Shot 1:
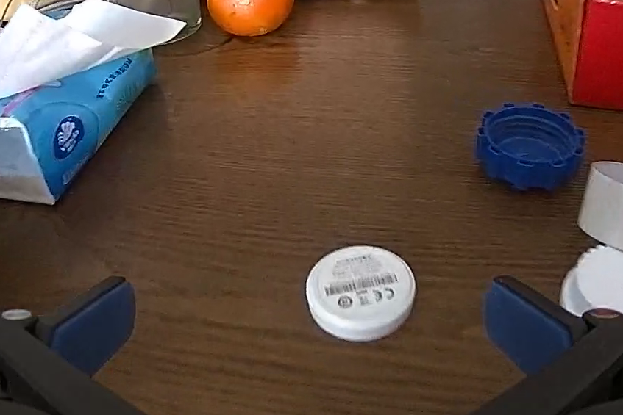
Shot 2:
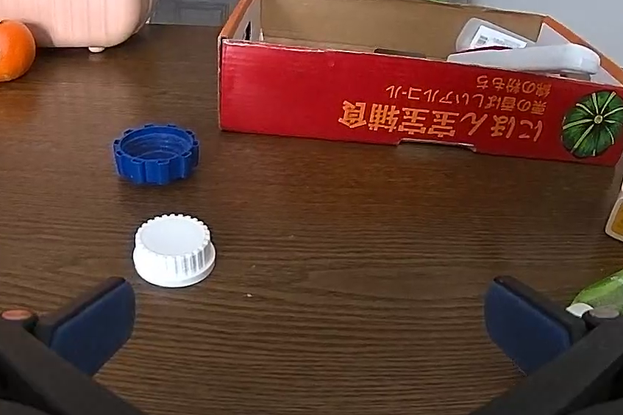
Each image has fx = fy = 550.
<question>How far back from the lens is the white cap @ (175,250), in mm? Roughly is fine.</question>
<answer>about 249 mm</answer>
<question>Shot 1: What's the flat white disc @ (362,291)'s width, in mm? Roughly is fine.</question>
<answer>about 40 mm</answer>
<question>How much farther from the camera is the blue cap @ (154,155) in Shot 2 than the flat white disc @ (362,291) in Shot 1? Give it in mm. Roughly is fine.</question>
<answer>143 mm</answer>
